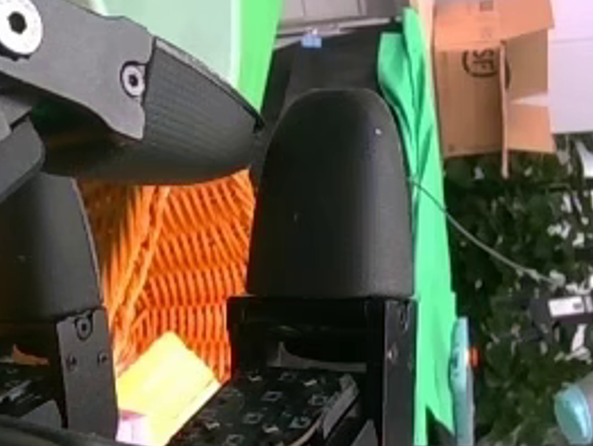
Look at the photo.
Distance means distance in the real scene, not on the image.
A straight line from pixel (302, 53) to pixel (44, 311) would be 1.33m long.
The camera is separated from pixel (288, 80) by 1.42m.
Comparing how far pixel (566, 116) and pixel (50, 297) are from the camera, the nearer is pixel (50, 297).
The segment joining pixel (566, 116) and pixel (458, 136) has a length of 0.58m.
Seen from the camera, pixel (458, 136) lies at a depth of 2.75m.
From the viewpoint of this photo, pixel (302, 53) is 1.46m away.
